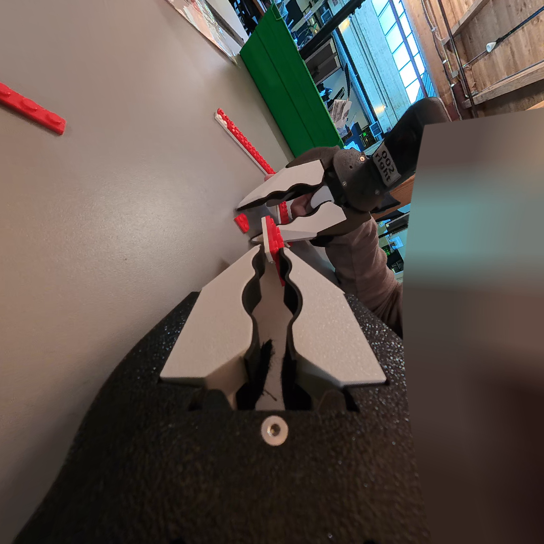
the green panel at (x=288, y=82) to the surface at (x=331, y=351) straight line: 580 mm
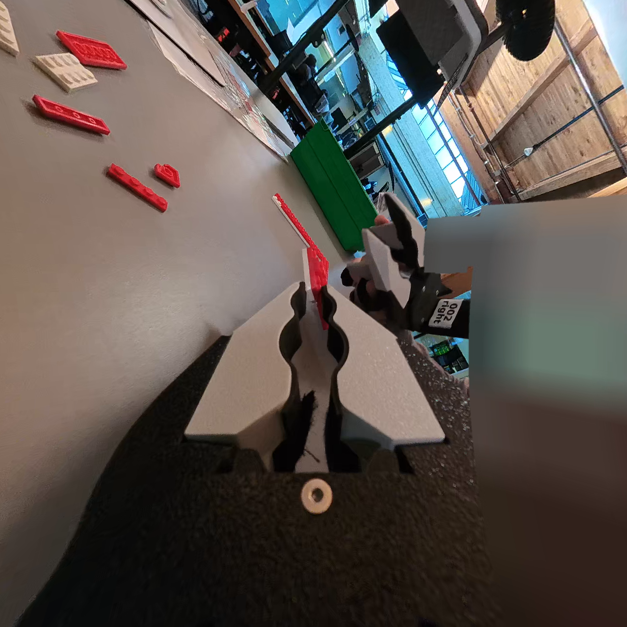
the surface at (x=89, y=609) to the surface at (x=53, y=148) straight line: 174 mm
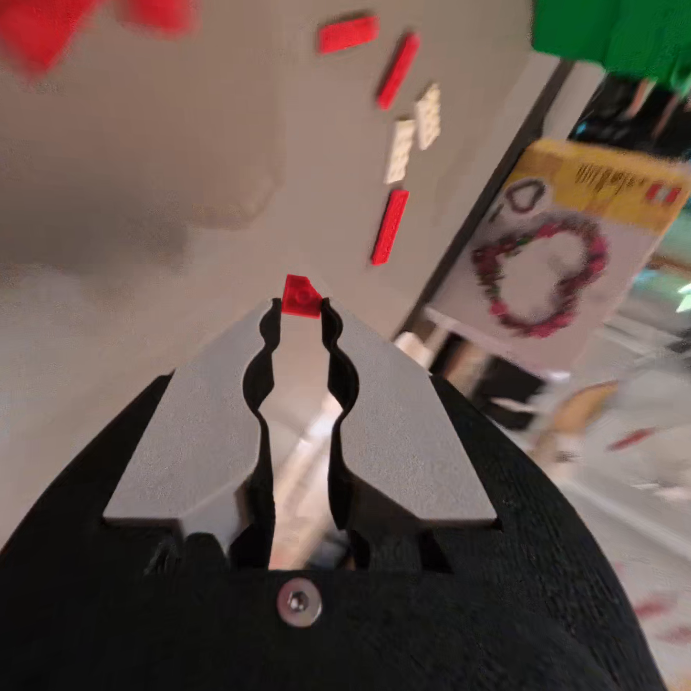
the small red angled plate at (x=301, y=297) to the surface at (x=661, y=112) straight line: 4850 mm
